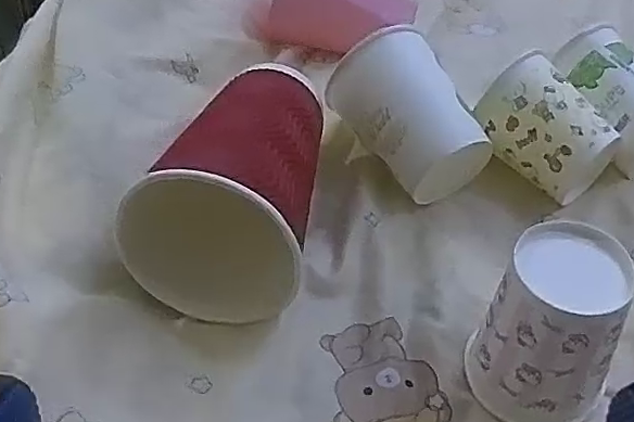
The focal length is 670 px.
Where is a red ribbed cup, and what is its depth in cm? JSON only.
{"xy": [232, 196], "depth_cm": 26.6}
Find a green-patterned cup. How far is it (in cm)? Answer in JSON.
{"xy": [548, 126], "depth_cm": 35.1}
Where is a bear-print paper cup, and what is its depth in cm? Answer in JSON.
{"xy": [548, 328], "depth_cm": 24.2}
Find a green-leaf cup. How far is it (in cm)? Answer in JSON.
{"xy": [626, 99], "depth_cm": 37.1}
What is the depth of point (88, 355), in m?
0.27
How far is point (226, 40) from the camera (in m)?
0.44
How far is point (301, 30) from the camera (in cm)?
45.5
